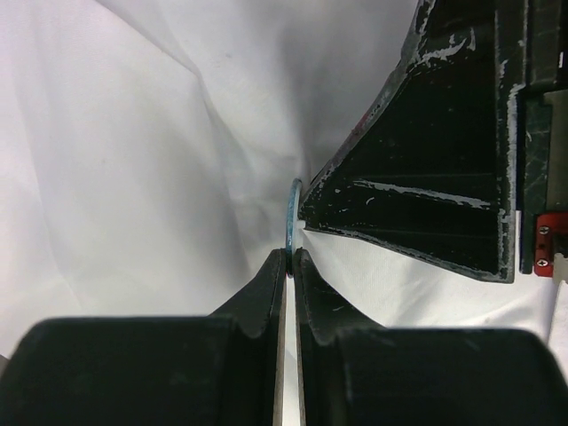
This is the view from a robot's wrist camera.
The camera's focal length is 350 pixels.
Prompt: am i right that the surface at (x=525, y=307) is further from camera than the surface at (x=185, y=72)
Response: Yes

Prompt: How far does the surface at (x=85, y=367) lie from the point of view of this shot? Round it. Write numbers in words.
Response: Three centimetres

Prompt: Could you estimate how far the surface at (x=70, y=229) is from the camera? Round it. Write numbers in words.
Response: Fifteen centimetres

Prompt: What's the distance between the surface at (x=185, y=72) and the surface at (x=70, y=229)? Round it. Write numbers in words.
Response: Eight centimetres

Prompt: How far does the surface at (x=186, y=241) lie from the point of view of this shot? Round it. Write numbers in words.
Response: Sixteen centimetres

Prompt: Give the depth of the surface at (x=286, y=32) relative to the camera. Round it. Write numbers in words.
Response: Fifteen centimetres

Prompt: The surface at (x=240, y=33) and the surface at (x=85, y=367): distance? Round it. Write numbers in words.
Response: Fifteen centimetres

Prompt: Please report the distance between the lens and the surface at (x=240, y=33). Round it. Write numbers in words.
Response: Fifteen centimetres

